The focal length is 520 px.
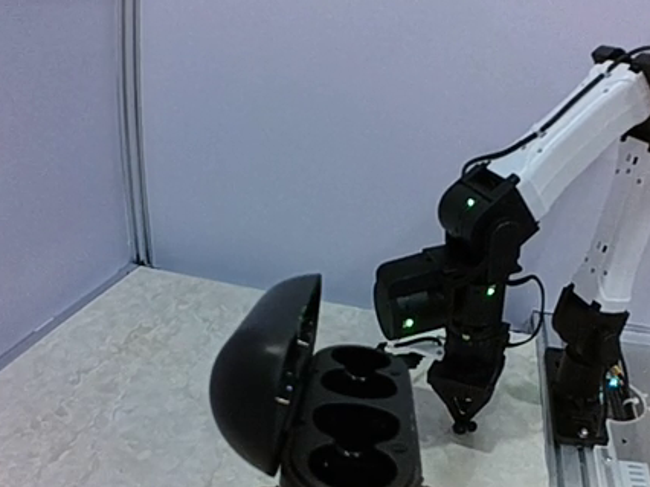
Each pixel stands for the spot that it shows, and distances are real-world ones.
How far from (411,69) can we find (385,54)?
1.77 inches

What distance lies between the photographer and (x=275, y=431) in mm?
77

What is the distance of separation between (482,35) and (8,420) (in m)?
0.81

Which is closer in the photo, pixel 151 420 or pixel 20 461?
pixel 20 461

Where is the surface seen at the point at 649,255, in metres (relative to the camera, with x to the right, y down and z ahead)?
(0.515, 0.020, 0.717)

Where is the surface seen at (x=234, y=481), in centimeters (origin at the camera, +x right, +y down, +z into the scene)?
(-9.3, 24.1, 48.6)

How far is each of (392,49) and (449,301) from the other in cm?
43.1

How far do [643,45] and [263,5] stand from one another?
0.58 metres

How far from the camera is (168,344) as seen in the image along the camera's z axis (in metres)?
0.71

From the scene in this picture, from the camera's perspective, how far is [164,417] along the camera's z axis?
1.856ft

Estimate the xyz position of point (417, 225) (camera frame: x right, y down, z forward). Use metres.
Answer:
(0.146, -0.029, 0.815)

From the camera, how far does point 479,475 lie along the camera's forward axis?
0.50 meters

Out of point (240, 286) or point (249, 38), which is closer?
point (249, 38)

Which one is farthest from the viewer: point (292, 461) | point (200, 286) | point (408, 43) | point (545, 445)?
point (200, 286)

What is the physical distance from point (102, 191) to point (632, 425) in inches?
35.39

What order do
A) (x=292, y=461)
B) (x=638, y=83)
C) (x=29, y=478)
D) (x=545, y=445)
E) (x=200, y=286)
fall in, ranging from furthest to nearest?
1. (x=200, y=286)
2. (x=545, y=445)
3. (x=29, y=478)
4. (x=638, y=83)
5. (x=292, y=461)

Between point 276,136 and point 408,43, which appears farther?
point 276,136

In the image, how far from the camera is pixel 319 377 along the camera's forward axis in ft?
0.32

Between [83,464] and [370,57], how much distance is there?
662mm

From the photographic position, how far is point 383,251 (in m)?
0.85

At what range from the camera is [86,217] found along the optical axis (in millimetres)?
828

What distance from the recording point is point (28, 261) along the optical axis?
0.70 metres

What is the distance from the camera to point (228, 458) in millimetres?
516
